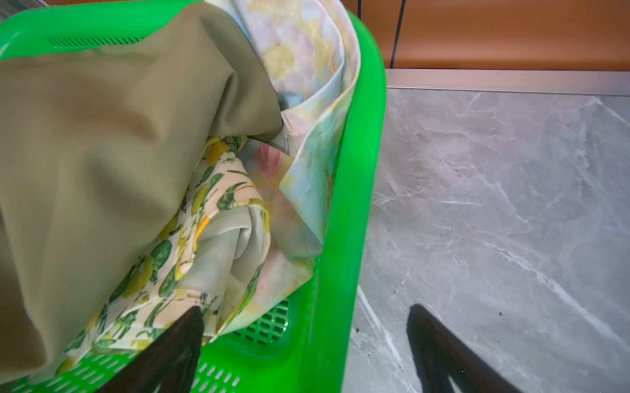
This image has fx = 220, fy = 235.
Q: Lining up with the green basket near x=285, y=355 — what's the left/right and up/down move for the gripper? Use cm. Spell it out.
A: Two centimetres to the left; nine centimetres down
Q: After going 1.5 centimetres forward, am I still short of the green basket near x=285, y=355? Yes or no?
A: Yes
